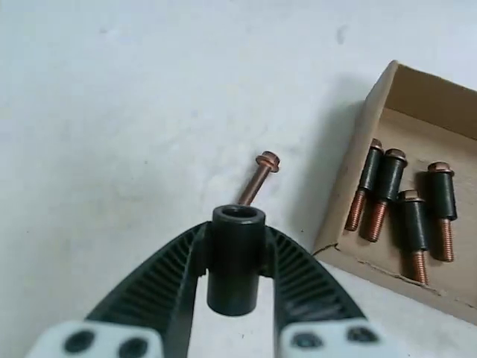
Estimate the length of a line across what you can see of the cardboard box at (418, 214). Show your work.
Real span ≈ 15.6 cm
Edges: (393, 289), (463, 87)
Span in pixels = sqrt((463 - 393)^2 + (289 - 87)^2) = 214 px
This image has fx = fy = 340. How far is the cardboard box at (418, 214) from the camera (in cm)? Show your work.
Distance = focal length * real span / span in pixels = 340 * 15.6 / 214 = 24.8 cm
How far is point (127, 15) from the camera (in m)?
0.31
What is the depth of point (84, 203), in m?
0.25
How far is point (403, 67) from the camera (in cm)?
25.3
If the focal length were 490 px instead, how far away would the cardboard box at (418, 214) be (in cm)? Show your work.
Distance = focal length * real span / span in pixels = 490 * 15.6 / 214 = 35.7 cm
